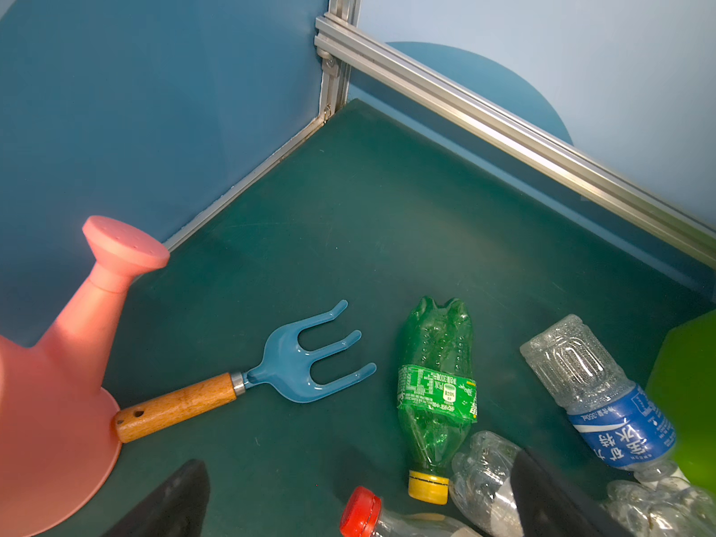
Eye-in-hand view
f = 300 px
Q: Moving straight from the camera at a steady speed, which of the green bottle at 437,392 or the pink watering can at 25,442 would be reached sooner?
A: the pink watering can
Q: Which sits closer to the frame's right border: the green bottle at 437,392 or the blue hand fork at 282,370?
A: the green bottle
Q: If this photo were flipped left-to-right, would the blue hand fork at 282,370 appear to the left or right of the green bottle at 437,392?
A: right
